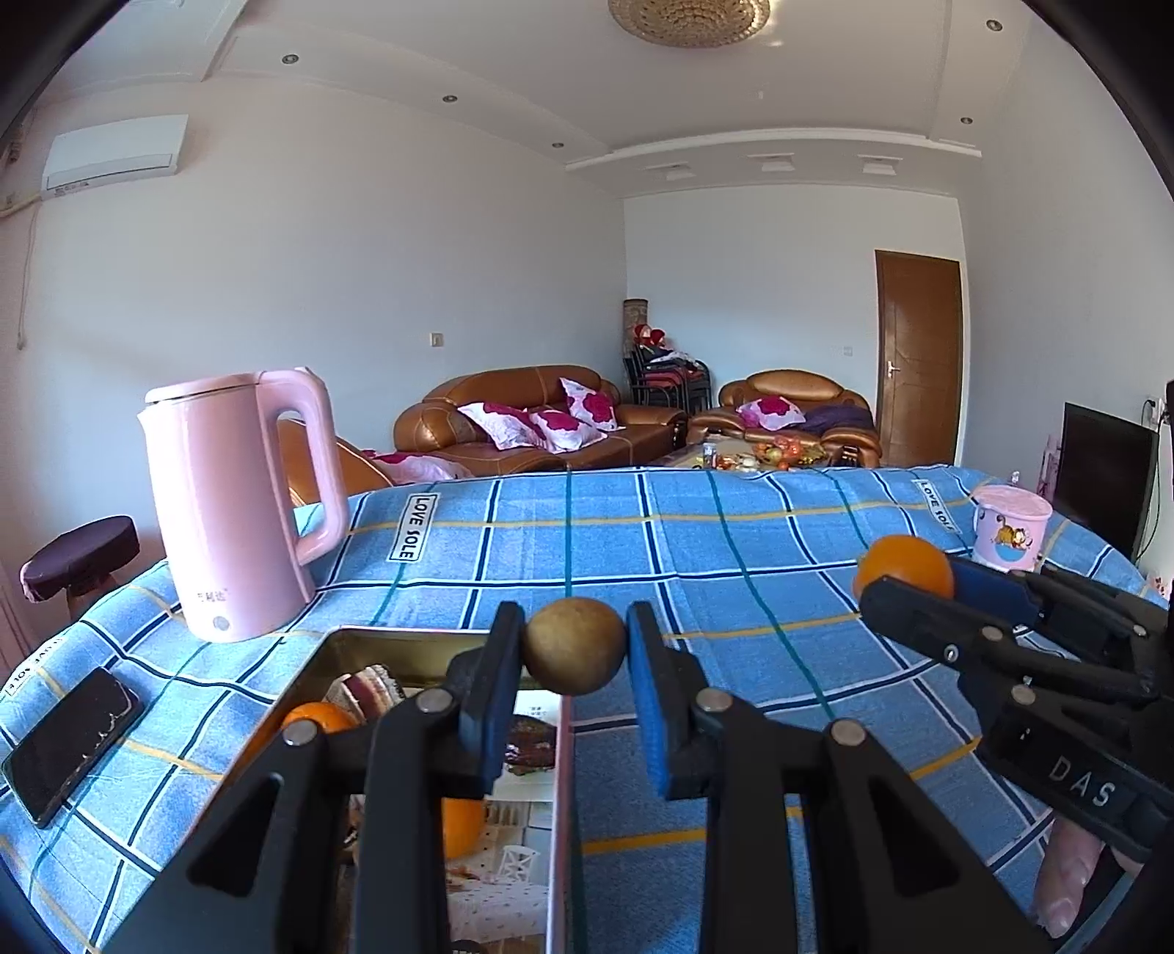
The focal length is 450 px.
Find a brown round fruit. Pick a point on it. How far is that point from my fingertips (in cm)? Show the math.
Where the fingertips would meet: at (573, 618), depth: about 13.1 cm
Brown round fruit: at (574, 646), depth: about 10.4 cm
Forward = object depth - fingertip depth = 10.4 - 13.1 = -2.7 cm
Right of the fingertips: about 0.0 cm
Down from the fingertips: about 0.0 cm
Total distance = sqrt(forward^2 + right^2 + down^2) = sqrt((-2.7)^2 + 0.0^2 + 0.0^2) = 2.7 cm
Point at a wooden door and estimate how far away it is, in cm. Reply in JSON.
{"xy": [916, 360], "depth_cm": 308.1}
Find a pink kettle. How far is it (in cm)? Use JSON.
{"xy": [235, 500], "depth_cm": 28.0}
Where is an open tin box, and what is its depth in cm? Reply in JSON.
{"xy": [382, 638], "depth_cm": 25.0}
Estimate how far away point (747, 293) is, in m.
3.755
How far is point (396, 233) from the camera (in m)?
2.208
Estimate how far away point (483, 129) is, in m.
2.473
